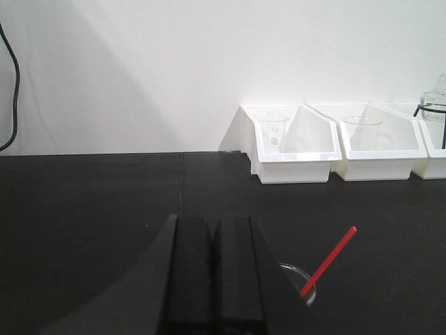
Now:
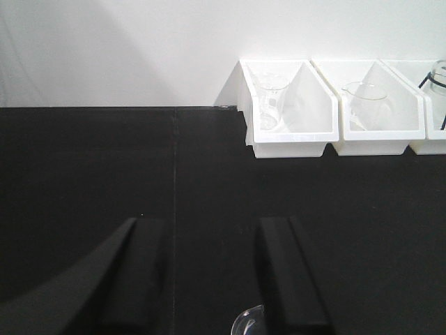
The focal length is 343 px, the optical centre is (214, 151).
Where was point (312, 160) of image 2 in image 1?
[318, 185]
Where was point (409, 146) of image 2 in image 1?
[413, 171]
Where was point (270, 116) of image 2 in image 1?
[273, 152]
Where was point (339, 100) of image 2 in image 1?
[337, 124]
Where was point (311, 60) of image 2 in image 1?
[307, 104]
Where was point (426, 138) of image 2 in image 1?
[428, 156]
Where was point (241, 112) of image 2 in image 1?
[245, 153]
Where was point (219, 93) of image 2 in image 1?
[223, 139]
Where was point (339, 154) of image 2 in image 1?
[345, 179]
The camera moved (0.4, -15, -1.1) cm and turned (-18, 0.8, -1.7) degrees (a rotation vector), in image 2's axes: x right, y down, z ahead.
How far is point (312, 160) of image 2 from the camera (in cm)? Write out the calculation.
In image 1: (318, 185)
Lens distortion: small
Without the rotation = (318, 185) rotated by (18, -0.8, 1.7) degrees = (315, 79)
Parallax in y = 79 − 160 = -81 px
Pixels from centre = 79 − 151 = -72 px
Depth = (focal length × move down − pixels from centre × move ahead) / parallax = (343 × (-15) − (-72) × (-1.1)) / (-81) = (-5145 − 79.2) / (-81) = -5224.2 / (-81) = 64.5 cm
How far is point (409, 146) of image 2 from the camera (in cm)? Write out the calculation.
In image 1: (413, 171)
Lens distortion: small
Without the rotation = (413, 171) rotated by (18, -0.8, 1.7) degrees = (413, 68)
Parallax in y = 68 − 146 = -78 px
Pixels from centre = 68 − 151 = -83 px
Depth = (focal length × move down − pixels from centre × move ahead) / parallax = (343 × (-15) − (-83) × (-1.1)) / (-78) = (-5145 − 91.3) / (-78) = -5236.3 / (-78) = 67.1 cm
